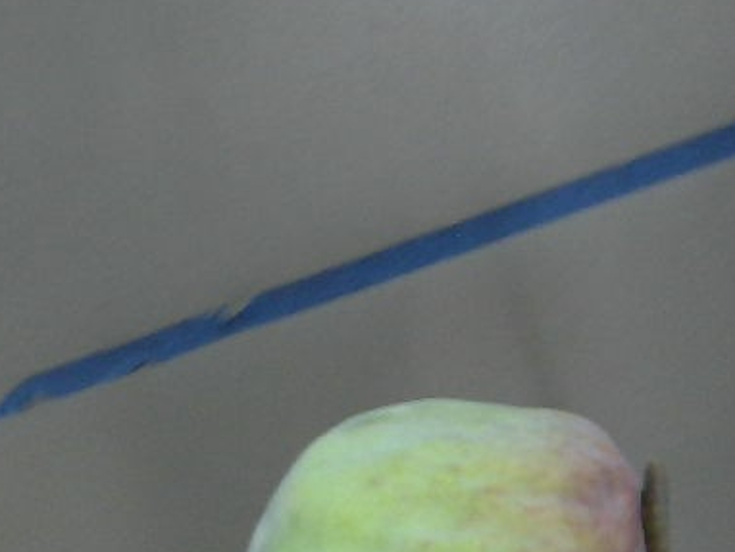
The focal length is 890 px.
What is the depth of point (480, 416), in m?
0.165
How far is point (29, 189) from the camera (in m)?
0.302
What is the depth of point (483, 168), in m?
0.285
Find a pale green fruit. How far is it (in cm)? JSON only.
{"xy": [431, 510], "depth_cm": 14.2}
